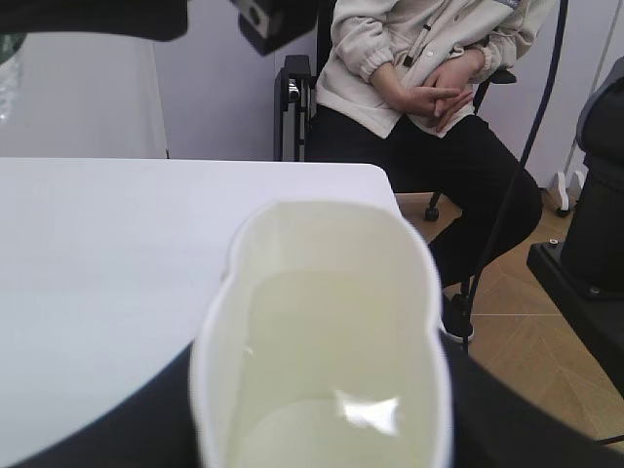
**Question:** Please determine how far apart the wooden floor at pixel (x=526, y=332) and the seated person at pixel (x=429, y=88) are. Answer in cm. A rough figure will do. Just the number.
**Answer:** 70

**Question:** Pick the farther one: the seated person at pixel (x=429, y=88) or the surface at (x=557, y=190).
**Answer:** surface at (x=557, y=190)

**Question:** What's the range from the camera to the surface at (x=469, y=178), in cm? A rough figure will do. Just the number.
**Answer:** 117

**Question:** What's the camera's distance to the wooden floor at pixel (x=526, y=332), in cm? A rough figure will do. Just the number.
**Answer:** 130

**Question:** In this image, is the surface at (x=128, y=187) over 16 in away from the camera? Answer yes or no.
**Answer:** yes

